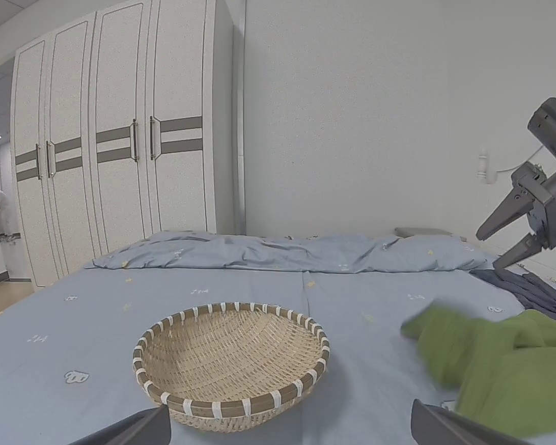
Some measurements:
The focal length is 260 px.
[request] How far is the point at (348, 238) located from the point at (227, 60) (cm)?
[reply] 141.1 centimetres
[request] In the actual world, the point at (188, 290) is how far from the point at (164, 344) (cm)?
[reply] 34.7 centimetres
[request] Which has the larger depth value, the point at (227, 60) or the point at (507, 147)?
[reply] the point at (227, 60)
